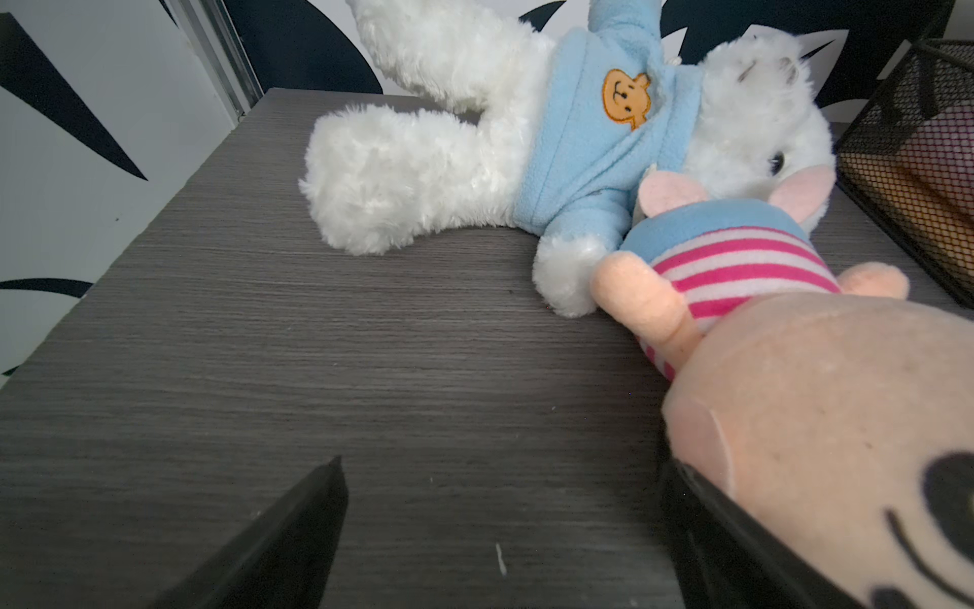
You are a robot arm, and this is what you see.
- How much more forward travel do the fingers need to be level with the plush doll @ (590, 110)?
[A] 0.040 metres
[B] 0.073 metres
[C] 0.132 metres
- [C]
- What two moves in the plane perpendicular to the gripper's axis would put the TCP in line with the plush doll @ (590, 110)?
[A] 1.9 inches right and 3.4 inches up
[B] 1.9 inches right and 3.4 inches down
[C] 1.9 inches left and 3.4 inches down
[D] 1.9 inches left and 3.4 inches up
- [A]
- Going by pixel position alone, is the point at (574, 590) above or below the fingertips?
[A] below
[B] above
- [A]
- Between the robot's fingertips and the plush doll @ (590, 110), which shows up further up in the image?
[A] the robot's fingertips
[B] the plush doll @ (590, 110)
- [B]
